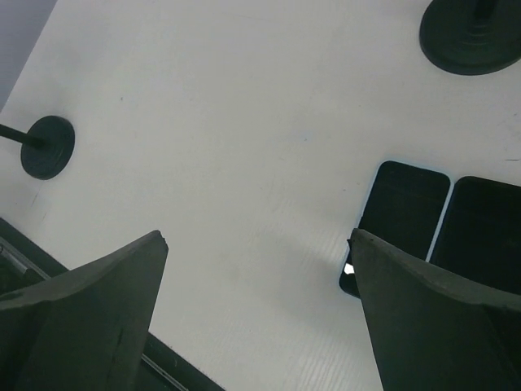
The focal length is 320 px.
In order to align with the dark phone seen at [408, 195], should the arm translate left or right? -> right
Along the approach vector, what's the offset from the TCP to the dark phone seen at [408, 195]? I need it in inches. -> 4.9 in
